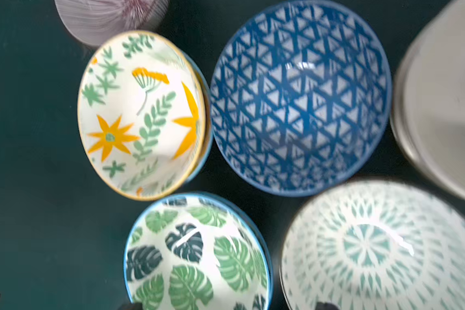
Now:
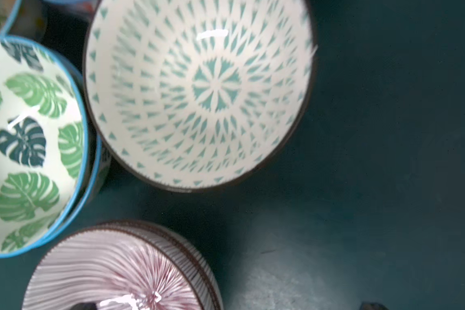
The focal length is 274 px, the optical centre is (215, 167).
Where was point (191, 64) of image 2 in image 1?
[346, 222]
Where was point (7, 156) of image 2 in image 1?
[172, 251]
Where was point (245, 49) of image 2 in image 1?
[401, 228]
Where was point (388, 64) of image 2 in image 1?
out of view
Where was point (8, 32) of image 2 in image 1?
[193, 175]
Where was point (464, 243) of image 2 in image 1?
out of view
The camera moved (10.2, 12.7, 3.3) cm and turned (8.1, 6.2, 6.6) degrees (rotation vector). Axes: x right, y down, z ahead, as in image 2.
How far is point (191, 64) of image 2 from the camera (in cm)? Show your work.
In image 1: (346, 222)
Lens distortion: small, but non-square pixels can throw off triangulation
Depth ~ 18.5 cm
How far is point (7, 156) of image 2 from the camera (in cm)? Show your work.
In image 1: (172, 251)
Lens distortion: small, but non-square pixels can throw off triangulation
Depth ~ 20.8 cm
